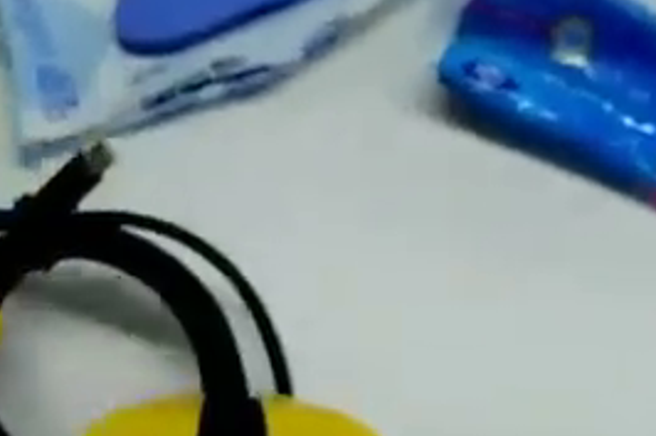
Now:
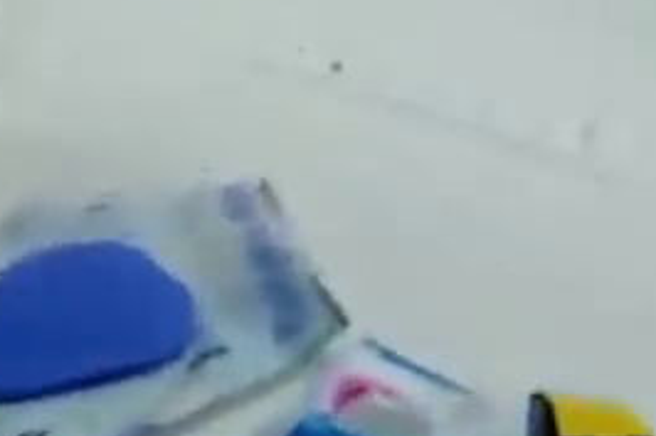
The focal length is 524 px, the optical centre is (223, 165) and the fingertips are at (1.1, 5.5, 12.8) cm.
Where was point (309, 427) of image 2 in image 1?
out of view
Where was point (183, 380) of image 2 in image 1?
out of view
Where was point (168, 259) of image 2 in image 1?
out of view
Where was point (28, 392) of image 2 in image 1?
[201, 34]
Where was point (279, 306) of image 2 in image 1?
out of view
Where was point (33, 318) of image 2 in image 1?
out of view
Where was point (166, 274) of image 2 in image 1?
out of view
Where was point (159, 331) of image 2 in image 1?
out of view
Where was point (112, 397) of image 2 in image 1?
[288, 17]
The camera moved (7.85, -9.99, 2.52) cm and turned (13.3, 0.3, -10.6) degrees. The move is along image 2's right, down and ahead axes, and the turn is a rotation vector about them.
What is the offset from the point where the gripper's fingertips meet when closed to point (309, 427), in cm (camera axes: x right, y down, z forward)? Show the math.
Same point in image 1: out of view, so can't triangulate
Depth by eye ≈ 14.0 cm
Right of the camera ≈ 2.6 cm
Down from the camera ≈ 7.8 cm
Offset = (right, down, depth) − fingertips = (2.6, 7.8, 14.0) − (1.1, 5.5, 12.8) = (1.5, 2.3, 1.2) cm
Between the fingers? no
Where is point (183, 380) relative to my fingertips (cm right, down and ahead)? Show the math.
Same point in image 1: out of view, so can't triangulate
Depth by eye ≈ 19.8 cm
Right of the camera ≈ -1.6 cm
Down from the camera ≈ 8.7 cm
Offset = (right, down, depth) − fingertips = (-1.6, 8.7, 19.8) − (1.1, 5.5, 12.8) = (-2.7, 3.2, 7.0) cm
Between the fingers? no
